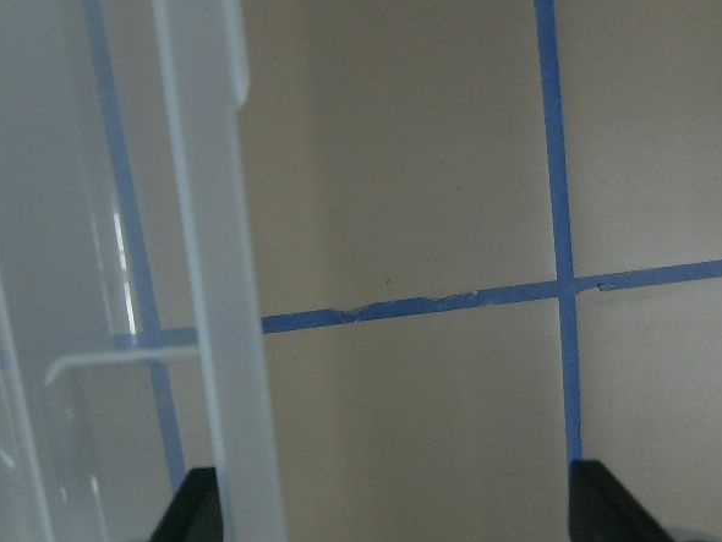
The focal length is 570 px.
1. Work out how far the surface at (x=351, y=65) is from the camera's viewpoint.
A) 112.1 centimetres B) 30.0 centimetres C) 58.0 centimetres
B
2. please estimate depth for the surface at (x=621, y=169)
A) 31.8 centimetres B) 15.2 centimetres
A
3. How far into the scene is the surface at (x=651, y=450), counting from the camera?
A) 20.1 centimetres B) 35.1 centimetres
B
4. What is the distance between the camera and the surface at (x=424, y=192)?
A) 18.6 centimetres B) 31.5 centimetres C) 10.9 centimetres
B
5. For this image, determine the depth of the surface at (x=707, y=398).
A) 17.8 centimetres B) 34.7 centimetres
B
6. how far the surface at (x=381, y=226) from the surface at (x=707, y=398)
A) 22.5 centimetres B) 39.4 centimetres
A
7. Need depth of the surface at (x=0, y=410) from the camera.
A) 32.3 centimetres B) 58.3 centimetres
A
